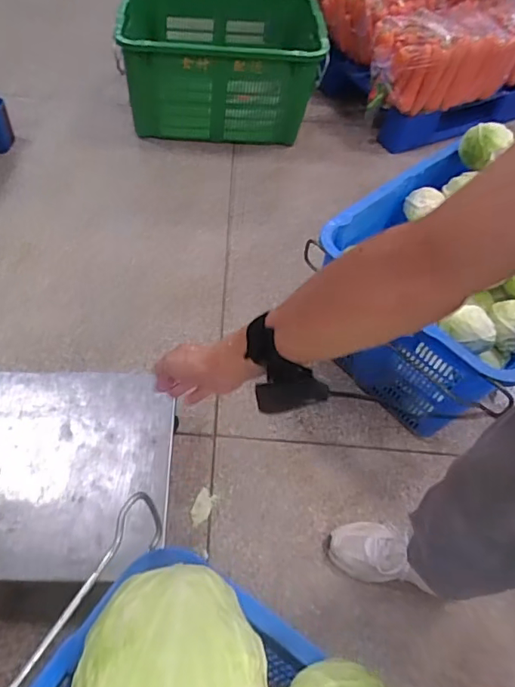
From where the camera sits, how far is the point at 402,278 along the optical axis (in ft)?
1.212

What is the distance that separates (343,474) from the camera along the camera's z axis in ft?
3.642

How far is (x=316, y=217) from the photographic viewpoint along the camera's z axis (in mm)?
1607

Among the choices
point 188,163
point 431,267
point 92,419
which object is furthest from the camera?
point 188,163

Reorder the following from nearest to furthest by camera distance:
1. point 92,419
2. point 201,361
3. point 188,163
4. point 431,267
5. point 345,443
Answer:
point 431,267 → point 201,361 → point 92,419 → point 345,443 → point 188,163

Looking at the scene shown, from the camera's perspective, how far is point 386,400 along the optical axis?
1.174m

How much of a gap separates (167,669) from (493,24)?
189.3cm

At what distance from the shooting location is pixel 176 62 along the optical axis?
1.414 m

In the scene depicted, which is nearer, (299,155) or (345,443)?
(345,443)

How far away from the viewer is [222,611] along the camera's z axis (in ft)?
1.812

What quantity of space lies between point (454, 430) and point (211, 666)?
82.8 centimetres

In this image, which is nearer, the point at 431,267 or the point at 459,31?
the point at 431,267

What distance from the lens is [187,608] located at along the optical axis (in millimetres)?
544

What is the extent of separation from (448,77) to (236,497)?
54.92 inches

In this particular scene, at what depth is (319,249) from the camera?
1018mm

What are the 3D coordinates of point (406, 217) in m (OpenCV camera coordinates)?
(0.357, -0.307, 1.191)

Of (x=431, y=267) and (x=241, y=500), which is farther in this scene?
(x=241, y=500)

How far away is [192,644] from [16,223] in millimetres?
1302

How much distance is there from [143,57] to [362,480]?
4.385 feet

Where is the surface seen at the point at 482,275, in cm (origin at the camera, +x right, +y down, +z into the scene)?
(14.7, -4.5, 33.1)

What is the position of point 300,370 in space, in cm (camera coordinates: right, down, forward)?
(4.1, 2.5, 49.7)

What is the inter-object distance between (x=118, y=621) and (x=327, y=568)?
23.19 inches

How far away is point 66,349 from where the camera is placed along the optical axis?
1200 millimetres
